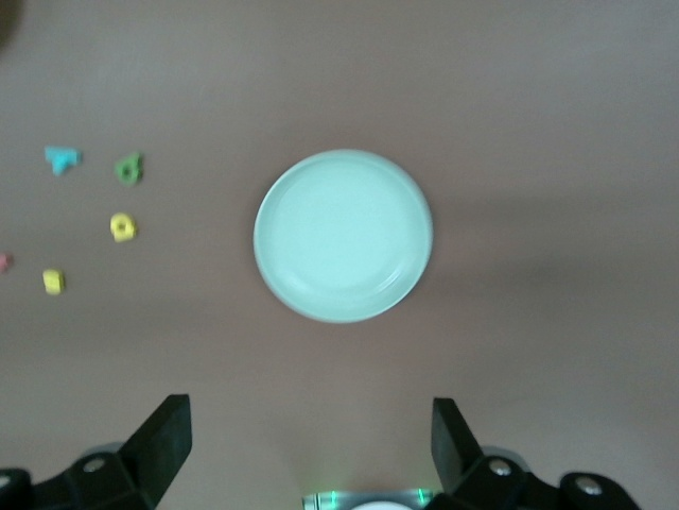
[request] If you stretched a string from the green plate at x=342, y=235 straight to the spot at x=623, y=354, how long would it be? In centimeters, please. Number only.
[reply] 40.6
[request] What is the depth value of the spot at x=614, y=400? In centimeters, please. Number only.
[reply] 56.0
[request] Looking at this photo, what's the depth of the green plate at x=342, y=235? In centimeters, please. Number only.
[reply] 48.0
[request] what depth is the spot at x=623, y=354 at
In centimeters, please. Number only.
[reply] 53.7
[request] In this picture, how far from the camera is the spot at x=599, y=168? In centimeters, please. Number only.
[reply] 46.1
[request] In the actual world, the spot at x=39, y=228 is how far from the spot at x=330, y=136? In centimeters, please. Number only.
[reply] 36.4
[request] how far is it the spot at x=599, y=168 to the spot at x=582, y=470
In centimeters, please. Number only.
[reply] 44.0
